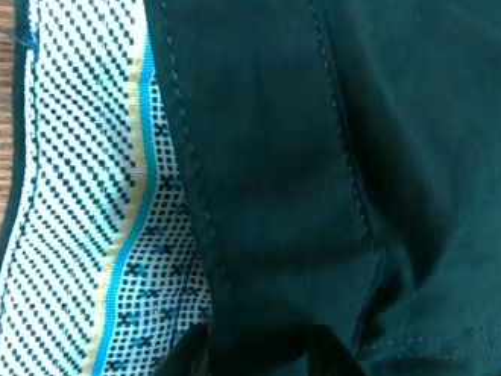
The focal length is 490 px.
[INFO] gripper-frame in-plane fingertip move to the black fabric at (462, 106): Right: 53 millimeters, up: 31 millimeters.
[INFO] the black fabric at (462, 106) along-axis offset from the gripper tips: 53 millimeters.
